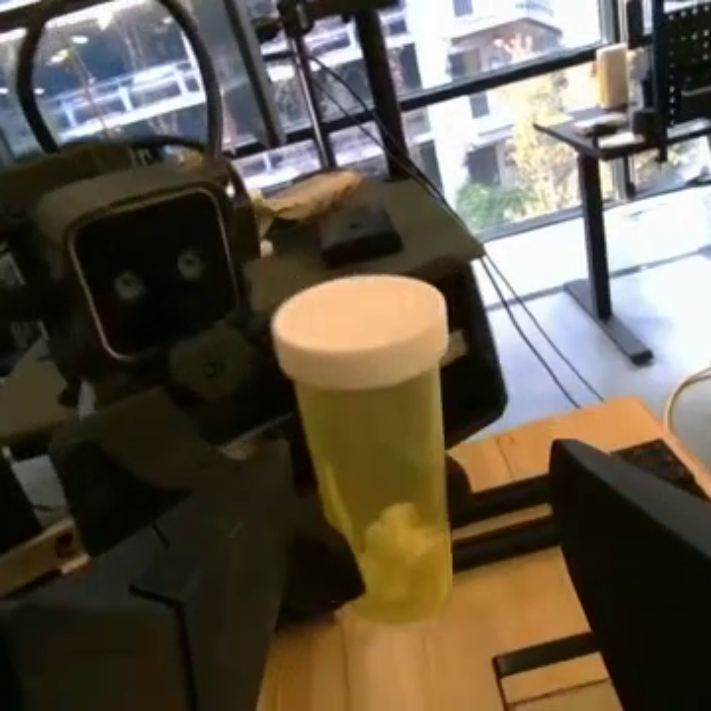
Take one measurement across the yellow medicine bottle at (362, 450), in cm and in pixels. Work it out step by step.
True span ≈ 6.4 cm
Opposite edges: (359, 277), (365, 615)
Apparent span = √((365 − 359)² + (615 − 277)²) = 338 px
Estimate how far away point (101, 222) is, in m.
0.172
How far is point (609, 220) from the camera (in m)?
3.472
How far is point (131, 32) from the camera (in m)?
3.056
